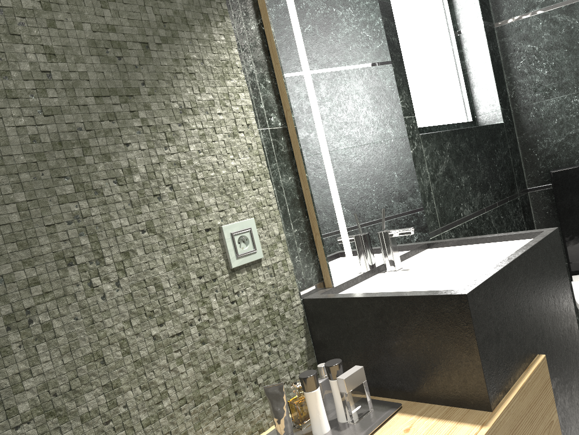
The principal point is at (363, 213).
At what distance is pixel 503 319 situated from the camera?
1422 mm

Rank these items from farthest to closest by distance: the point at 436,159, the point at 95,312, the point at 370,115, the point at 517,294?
the point at 436,159 > the point at 370,115 > the point at 517,294 > the point at 95,312

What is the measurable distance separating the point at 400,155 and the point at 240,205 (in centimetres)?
86

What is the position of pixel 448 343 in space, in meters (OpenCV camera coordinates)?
(0.23, 0.35, 1.34)

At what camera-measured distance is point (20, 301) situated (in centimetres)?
105

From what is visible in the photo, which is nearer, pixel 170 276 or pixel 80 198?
pixel 80 198

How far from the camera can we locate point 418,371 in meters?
1.42

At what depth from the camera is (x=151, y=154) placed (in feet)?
4.31

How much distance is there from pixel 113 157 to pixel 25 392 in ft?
1.83

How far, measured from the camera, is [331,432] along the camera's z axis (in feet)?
4.52

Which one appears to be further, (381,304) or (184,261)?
(381,304)

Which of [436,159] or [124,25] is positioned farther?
[436,159]

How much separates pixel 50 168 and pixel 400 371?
1.05 meters

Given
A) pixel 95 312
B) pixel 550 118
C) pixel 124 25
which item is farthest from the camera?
pixel 550 118

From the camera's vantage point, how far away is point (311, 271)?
5.63ft

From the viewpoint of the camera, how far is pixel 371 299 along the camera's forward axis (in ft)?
4.84

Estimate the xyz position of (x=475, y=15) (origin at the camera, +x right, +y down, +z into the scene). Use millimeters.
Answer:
(720, -1277, 3178)

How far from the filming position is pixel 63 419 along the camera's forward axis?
1.08 m

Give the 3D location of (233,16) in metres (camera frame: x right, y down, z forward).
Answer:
(-0.42, -0.64, 1.59)

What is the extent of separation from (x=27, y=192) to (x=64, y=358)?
0.37 m

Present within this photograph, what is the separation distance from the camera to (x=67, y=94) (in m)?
1.17

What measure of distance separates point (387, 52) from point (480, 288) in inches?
49.4

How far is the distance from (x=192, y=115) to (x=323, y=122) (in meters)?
0.51
